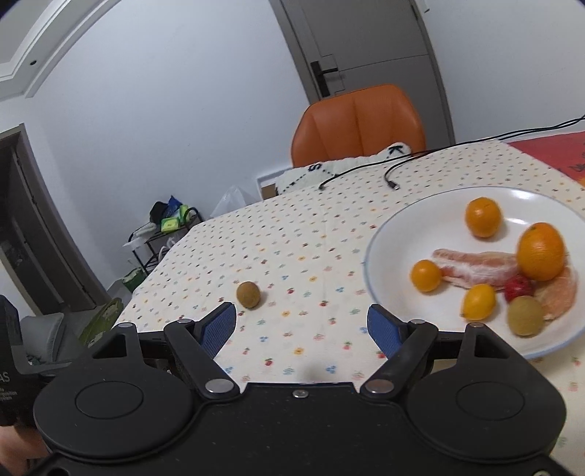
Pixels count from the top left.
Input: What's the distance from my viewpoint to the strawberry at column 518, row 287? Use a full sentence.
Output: The distance between the lens and the strawberry at column 518, row 287 is 14.1 cm.
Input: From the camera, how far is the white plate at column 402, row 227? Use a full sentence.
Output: The camera sees the white plate at column 402, row 227 at a depth of 24.4 cm.
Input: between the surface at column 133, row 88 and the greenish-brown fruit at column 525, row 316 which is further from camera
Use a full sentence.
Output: For the surface at column 133, row 88 versus the greenish-brown fruit at column 525, row 316, the deeper object is the surface at column 133, row 88.
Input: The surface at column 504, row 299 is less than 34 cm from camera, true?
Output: yes
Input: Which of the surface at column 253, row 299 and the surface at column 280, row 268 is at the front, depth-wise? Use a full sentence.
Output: Checking the surface at column 253, row 299 against the surface at column 280, row 268, the one with less depth is the surface at column 253, row 299.
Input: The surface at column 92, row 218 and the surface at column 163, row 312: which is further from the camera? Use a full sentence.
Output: Seen from the camera, of the surface at column 92, row 218 and the surface at column 163, row 312 the further one is the surface at column 92, row 218.
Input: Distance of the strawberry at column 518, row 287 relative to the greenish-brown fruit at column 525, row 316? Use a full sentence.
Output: A straight line from the greenish-brown fruit at column 525, row 316 to the strawberry at column 518, row 287 would be 2.6 cm long.
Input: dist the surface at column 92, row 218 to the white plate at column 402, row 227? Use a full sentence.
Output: The surface at column 92, row 218 and the white plate at column 402, row 227 are 269.6 cm apart.
